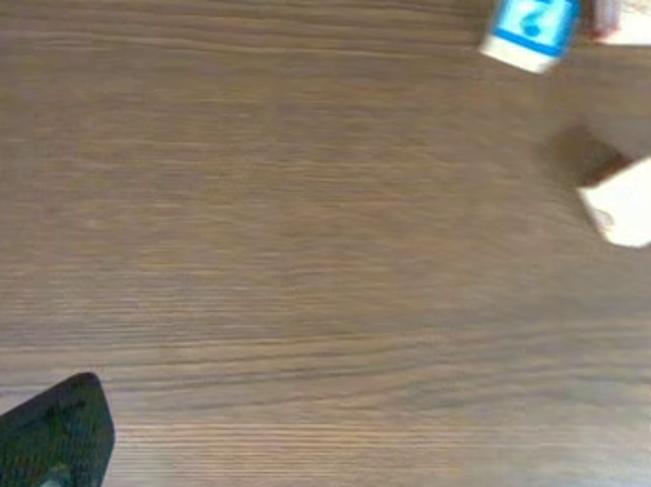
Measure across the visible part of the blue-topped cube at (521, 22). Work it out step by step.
Real span ≈ 3.5 cm
Opposite edges: (495, 11), (567, 41)
Span in the image = sqrt((567 - 495)^2 + (41 - 11)^2) = 78 px
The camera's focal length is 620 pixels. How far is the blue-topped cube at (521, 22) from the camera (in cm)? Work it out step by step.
Distance = focal length * real span / span in the image = 620 * 3.5 / 78 = 27.8 cm
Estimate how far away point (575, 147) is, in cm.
30.5
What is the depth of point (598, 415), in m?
0.30
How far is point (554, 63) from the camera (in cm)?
30.6
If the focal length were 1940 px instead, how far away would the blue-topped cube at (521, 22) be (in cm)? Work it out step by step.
Distance = focal length * real span / span in the image = 1940 * 3.5 / 78 = 87.1 cm
